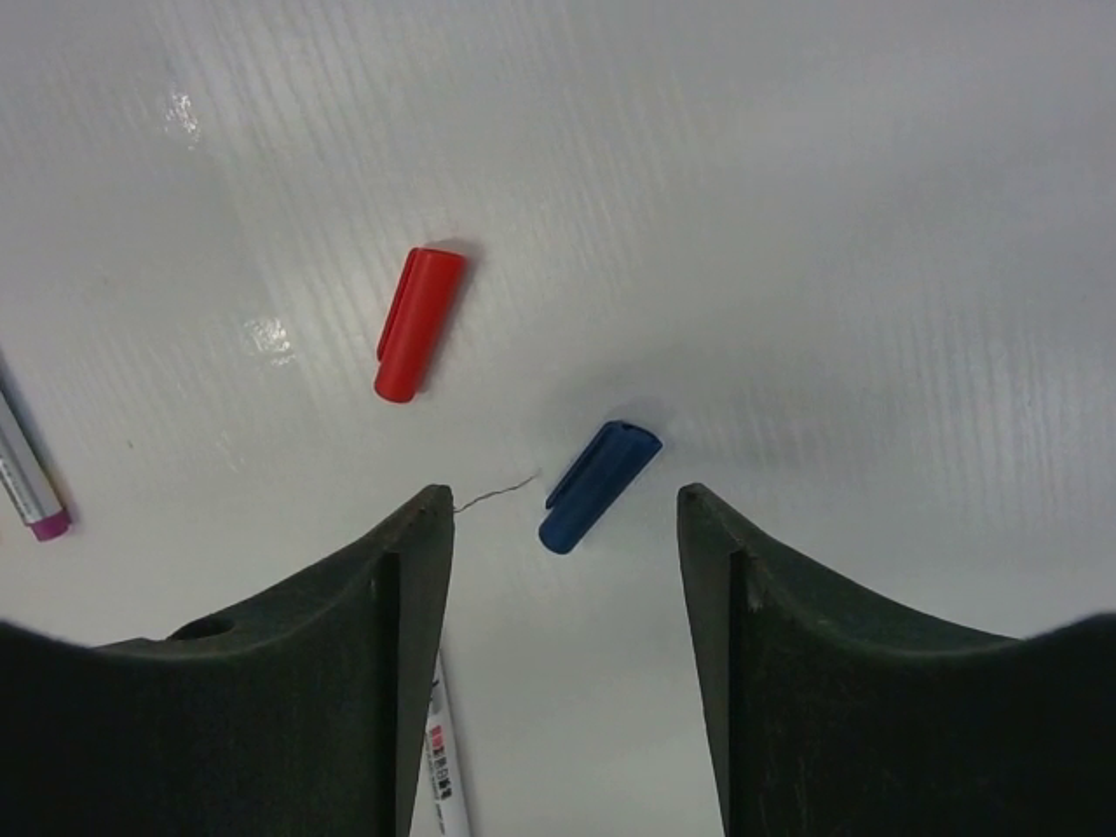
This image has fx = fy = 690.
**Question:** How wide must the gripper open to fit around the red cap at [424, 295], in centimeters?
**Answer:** 1.4 cm

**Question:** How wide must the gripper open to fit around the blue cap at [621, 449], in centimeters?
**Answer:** 1.4 cm

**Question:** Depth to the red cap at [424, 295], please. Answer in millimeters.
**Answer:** 165 mm

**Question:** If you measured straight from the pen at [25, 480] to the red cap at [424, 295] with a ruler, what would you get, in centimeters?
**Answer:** 14.9 cm

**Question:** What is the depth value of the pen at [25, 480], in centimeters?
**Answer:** 20.9 cm

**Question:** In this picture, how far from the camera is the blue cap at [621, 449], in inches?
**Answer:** 6.7 in

